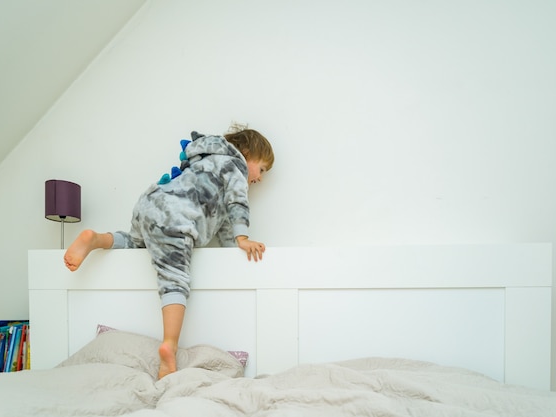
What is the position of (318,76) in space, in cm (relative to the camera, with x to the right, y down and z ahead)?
(16, -52, 141)

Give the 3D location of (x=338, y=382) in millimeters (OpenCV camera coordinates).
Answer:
(141, 406, 839)

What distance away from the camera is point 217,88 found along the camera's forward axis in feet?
4.72

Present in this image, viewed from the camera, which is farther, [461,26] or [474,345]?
[461,26]

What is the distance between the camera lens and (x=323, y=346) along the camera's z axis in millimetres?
1123

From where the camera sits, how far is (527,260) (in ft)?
3.63

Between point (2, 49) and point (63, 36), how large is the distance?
0.74 ft

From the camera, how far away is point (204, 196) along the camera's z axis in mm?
1157

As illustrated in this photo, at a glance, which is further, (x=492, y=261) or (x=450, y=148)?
(x=450, y=148)

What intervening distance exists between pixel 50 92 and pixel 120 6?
450 millimetres

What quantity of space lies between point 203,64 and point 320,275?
0.96 meters

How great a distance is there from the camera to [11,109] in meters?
1.36

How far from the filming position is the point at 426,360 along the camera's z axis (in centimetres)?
111

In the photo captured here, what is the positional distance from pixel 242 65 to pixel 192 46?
225 millimetres

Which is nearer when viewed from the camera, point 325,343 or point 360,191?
point 325,343

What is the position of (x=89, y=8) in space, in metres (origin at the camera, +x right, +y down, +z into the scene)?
(-0.71, -0.75, 1.33)

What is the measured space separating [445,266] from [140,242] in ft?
3.28

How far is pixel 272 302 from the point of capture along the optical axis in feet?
3.70

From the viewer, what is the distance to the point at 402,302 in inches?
44.2

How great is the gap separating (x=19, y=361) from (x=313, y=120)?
4.62ft

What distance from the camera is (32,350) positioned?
117 cm
